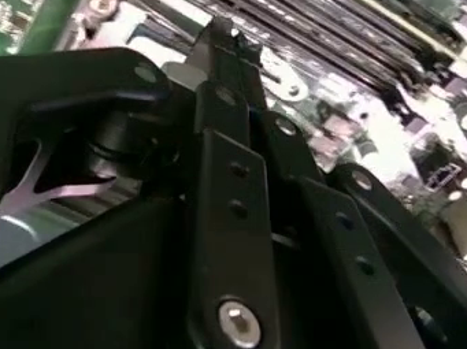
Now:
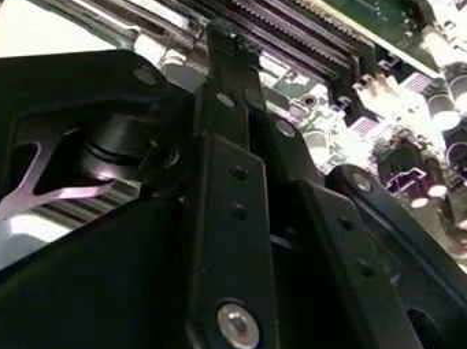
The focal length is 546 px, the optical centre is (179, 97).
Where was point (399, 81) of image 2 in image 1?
[442, 89]
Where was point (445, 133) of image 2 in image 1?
out of view
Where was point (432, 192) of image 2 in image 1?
[464, 184]
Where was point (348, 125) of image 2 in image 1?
[404, 126]
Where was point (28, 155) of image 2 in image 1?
on the gripper
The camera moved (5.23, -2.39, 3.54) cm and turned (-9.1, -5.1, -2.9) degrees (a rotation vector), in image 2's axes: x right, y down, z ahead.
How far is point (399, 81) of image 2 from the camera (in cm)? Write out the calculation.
Same point in image 1: (442, 89)
Lens distortion: small
Without the rotation = (442, 89) rotated by (9.1, 5.1, 2.9) degrees = (511, 14)
Shift in x = 511 - 399 = 112 px
Pixels from centre = 511 - 179 = 332 px
Depth = (focal length · move right - pixels from centre · move ahead) / shift = (546 · 5.23 - 332 · 3.54) / 112 = (2855.58 - 1175.28) / 112 = 1680.3 / 112 = 15.0 cm
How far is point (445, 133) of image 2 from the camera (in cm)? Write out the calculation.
Same point in image 1: out of view, so can't triangulate
Depth ≈ 17.7 cm
